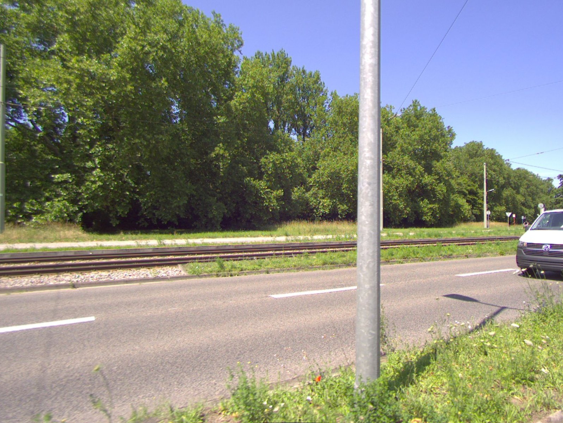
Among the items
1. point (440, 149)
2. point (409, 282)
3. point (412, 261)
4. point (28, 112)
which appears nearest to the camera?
point (409, 282)

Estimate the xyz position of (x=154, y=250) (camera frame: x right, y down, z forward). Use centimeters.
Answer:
(-501, 149, 1391)

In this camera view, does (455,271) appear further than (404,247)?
No

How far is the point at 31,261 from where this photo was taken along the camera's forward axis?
1060 centimetres

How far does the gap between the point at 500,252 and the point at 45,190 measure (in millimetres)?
28185

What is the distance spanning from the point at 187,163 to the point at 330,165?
24.2 meters

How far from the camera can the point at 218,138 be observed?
30.8 m

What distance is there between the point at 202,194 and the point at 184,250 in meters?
16.9

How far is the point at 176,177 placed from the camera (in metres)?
27.0

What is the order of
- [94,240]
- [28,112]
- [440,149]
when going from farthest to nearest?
1. [440,149]
2. [28,112]
3. [94,240]

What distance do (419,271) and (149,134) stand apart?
19.5 meters

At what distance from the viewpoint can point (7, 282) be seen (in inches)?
316

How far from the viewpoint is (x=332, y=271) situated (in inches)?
399

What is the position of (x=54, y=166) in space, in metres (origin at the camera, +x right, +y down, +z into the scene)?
(-16.88, -3.17, 26.55)

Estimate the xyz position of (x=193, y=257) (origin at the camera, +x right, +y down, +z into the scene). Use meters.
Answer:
(-2.89, 1.46, 11.51)

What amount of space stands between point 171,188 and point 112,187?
13.8 feet

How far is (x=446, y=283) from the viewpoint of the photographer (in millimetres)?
7882

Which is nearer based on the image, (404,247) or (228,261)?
(228,261)

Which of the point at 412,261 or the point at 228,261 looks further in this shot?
the point at 412,261

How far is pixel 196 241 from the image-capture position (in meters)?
17.3

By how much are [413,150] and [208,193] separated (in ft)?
136

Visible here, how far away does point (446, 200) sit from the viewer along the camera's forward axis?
2320 inches

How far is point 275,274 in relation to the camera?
974 centimetres
